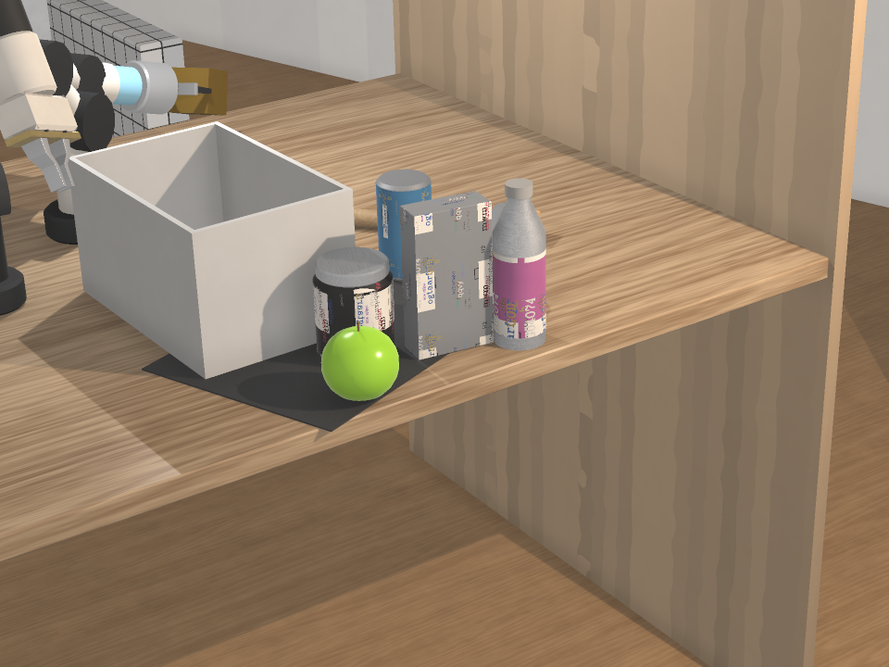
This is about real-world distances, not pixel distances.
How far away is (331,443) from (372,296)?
172 millimetres

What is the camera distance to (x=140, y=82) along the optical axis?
2.40 m

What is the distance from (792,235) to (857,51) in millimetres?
264

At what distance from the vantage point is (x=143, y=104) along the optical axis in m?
2.40

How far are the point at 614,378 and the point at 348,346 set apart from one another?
87.4 centimetres

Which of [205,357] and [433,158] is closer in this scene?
[205,357]

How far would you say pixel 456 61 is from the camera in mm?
2730

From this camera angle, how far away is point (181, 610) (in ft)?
9.03

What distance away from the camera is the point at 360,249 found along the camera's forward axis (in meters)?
1.92

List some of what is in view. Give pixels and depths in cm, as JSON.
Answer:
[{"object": "block", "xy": [202, 100], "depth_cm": 247.1}, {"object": "jar", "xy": [352, 293], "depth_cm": 186.7}]

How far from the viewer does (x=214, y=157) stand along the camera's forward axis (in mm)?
2152

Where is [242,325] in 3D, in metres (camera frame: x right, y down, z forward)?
(-0.219, -0.009, 1.898)

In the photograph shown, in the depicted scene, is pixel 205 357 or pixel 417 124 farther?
pixel 417 124

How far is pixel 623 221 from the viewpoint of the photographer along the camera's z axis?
227.4cm

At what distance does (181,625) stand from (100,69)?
35.16 inches

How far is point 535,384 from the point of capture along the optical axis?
2.79 m

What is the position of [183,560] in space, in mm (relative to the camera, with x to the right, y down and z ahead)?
(-429, 374, 2883)

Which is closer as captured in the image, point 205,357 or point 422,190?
point 205,357
